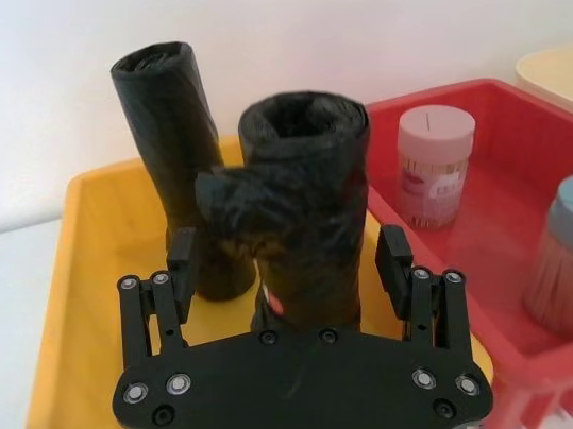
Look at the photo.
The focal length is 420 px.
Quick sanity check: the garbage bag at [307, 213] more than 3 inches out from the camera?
yes
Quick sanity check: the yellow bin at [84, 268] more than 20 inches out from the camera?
no
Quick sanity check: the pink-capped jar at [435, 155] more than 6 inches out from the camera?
yes
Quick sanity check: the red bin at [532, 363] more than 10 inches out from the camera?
no
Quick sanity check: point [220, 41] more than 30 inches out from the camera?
no
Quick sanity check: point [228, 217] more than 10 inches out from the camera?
no
